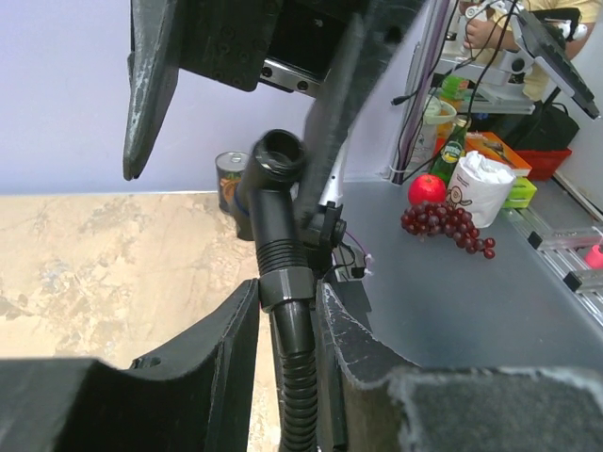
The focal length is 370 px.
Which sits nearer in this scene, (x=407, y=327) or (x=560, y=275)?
(x=407, y=327)

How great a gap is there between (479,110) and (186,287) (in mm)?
1154

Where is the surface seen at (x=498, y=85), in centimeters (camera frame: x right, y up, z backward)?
(70.3, 52.9, -133.7)

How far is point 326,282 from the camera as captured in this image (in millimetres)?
623

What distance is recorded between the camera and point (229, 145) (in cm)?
79.4

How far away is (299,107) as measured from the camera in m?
0.762

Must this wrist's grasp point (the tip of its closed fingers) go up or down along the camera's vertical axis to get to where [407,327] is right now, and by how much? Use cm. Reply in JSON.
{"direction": "down", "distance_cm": 12.8}

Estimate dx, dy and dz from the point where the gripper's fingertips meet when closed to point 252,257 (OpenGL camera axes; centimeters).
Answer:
(-9.2, -2.7, -51.9)

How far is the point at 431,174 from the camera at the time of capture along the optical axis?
825 millimetres

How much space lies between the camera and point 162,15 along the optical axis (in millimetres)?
125

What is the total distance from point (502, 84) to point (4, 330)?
1560mm

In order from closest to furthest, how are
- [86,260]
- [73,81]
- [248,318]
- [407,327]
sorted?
[248,318]
[407,327]
[86,260]
[73,81]

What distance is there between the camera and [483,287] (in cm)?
64.8

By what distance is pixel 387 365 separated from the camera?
0.231ft

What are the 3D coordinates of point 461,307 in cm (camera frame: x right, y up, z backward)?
(25.6, -13.1, -60.9)

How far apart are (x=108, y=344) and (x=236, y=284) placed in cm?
20.2

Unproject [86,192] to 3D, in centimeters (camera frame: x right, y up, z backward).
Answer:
(-49.4, 8.1, -81.2)

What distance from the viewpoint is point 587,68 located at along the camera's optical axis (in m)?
2.172

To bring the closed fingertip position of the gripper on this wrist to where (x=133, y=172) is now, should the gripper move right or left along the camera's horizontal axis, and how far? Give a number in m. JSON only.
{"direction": "left", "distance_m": 0.055}

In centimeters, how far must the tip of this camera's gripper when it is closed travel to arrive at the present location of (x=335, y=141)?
6.2

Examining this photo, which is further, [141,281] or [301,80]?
[141,281]

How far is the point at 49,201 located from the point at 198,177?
0.974ft

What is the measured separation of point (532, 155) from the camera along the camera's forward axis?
2458 mm

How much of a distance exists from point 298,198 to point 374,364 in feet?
0.327

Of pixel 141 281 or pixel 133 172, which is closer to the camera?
pixel 133 172

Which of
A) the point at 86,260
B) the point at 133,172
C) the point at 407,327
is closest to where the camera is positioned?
the point at 133,172

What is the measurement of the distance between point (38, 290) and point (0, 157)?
1.172 feet
